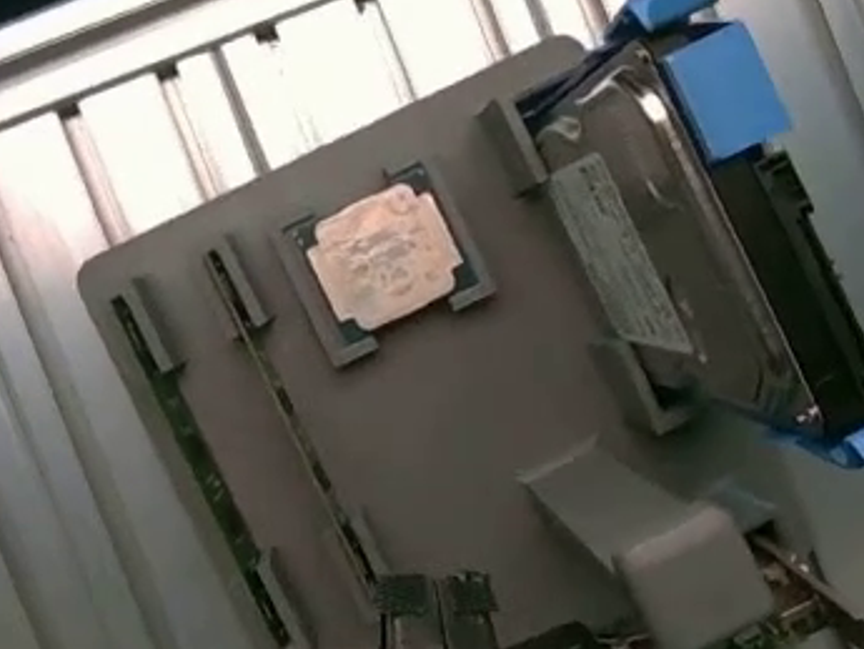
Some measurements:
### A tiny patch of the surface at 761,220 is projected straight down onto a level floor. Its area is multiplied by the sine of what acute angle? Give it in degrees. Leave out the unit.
85

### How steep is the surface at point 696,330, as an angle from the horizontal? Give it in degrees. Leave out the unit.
89

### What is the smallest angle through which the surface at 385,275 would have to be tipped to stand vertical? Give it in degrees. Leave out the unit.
89

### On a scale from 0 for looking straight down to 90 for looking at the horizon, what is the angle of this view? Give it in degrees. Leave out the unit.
5

